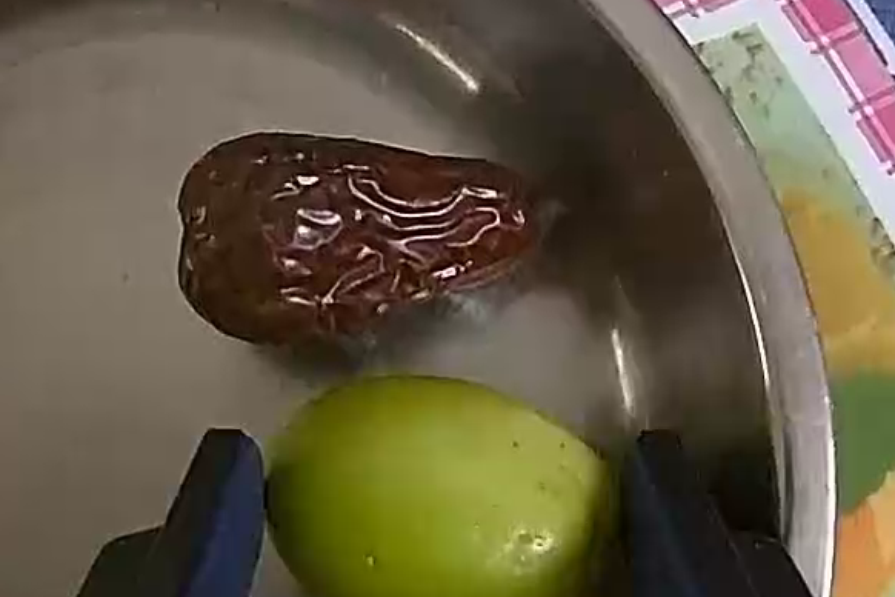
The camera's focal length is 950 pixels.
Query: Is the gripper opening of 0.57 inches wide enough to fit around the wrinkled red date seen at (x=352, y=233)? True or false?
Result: false
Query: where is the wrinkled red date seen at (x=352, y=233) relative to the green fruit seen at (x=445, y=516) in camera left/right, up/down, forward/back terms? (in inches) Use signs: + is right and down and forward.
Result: (-0.5, -1.3, 1.1)
